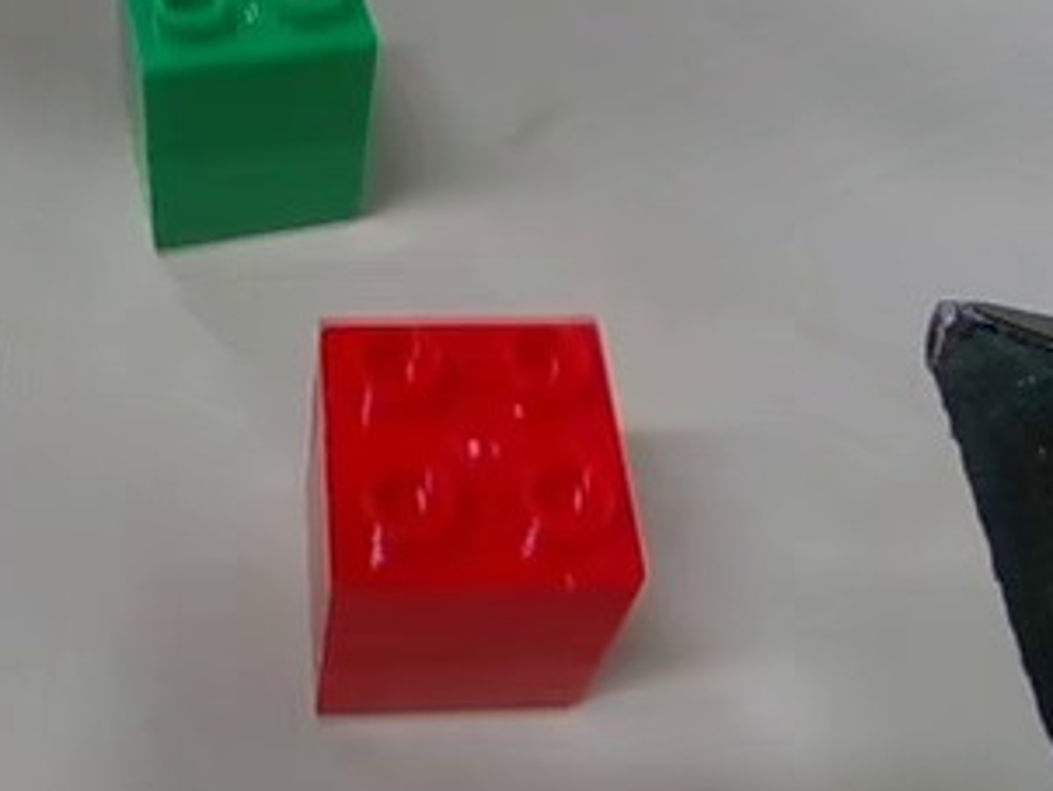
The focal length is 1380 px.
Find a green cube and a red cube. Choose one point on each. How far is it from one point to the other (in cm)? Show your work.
Green cube: at (252, 43), depth ≈ 17.1 cm
Red cube: at (475, 541), depth ≈ 13.2 cm
Difference across the image ≈ 5.7 cm
Depth difference = 17.1 - 13.2 = 3.9 cm
Straight-line distance = sqrt(difference across the image^2 + depth difference^2) = sqrt(5.7^2 + 3.9^2) = 6.9 cm
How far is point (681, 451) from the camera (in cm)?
17.2
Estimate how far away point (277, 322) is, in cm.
18.4
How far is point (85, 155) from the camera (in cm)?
20.0
